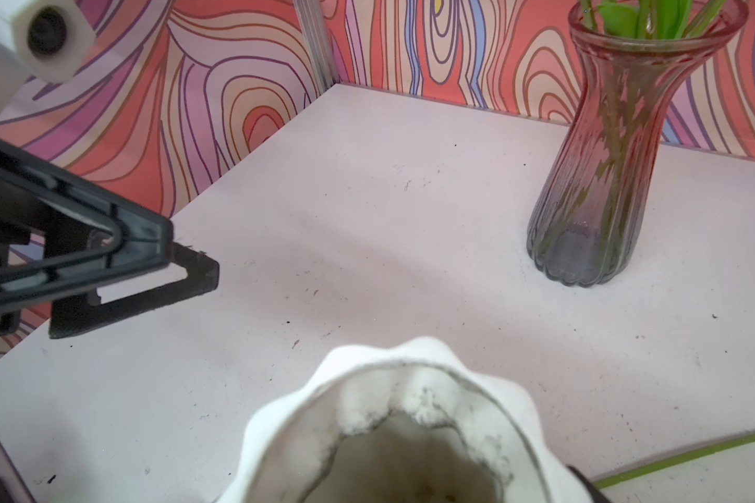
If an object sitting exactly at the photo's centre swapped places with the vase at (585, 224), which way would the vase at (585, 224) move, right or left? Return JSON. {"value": "left"}
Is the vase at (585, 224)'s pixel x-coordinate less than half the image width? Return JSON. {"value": "no"}
